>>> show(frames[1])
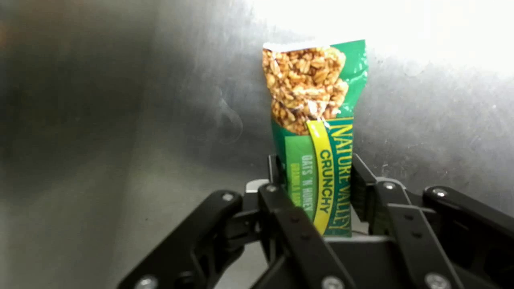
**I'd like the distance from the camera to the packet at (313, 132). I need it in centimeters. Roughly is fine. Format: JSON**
{"value_cm": 14}

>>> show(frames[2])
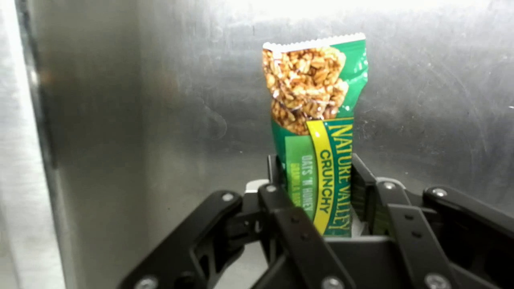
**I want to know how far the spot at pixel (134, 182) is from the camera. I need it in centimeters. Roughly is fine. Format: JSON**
{"value_cm": 26}

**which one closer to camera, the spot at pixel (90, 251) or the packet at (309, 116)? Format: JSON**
{"value": "packet at (309, 116)"}

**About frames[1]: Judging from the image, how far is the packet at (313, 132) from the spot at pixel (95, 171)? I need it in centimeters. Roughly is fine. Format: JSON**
{"value_cm": 15}

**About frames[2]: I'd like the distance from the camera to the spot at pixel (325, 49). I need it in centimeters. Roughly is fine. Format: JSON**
{"value_cm": 13}

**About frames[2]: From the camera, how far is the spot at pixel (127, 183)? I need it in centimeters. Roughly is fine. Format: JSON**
{"value_cm": 26}

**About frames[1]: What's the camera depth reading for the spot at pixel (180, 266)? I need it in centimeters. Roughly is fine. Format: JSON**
{"value_cm": 8}

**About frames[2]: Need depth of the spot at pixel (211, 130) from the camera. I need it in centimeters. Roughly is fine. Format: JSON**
{"value_cm": 25}

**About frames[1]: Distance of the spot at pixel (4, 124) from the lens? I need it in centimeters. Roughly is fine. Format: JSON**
{"value_cm": 19}

